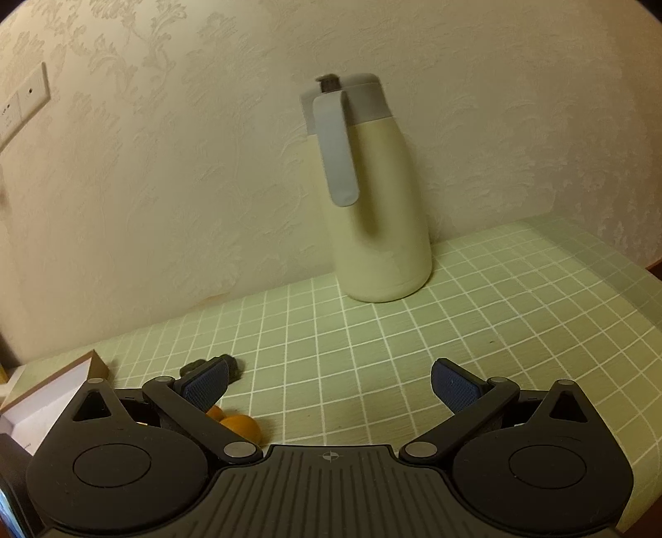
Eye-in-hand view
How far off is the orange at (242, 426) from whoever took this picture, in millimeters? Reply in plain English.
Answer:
Roughly 236 mm from the viewpoint.
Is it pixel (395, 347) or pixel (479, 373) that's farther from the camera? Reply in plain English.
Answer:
Pixel (395, 347) is the more distant one.
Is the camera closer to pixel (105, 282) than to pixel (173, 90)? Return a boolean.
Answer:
False
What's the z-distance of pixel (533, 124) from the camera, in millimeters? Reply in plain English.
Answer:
It's 409 mm away.
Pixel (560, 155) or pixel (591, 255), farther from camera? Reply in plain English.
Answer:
Looks like pixel (560, 155).
